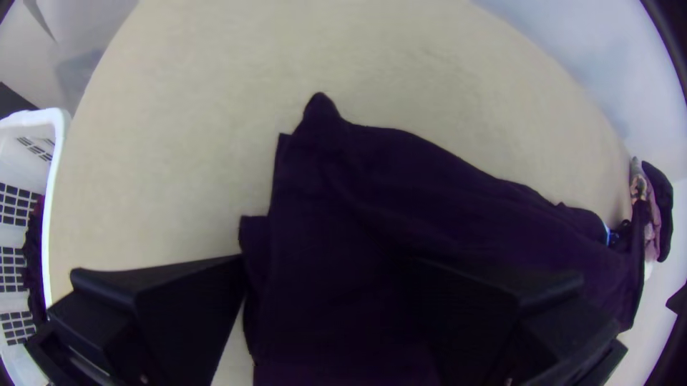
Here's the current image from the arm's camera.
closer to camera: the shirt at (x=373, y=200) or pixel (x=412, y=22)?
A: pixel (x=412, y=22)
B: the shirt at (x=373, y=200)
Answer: B
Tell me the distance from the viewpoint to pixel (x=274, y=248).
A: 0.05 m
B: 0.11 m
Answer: B
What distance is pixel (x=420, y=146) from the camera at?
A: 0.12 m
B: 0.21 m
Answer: A
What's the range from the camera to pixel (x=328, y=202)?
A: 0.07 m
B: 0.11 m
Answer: B
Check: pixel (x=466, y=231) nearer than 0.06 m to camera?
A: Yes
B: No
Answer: B
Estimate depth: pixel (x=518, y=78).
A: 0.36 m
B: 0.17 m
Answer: B
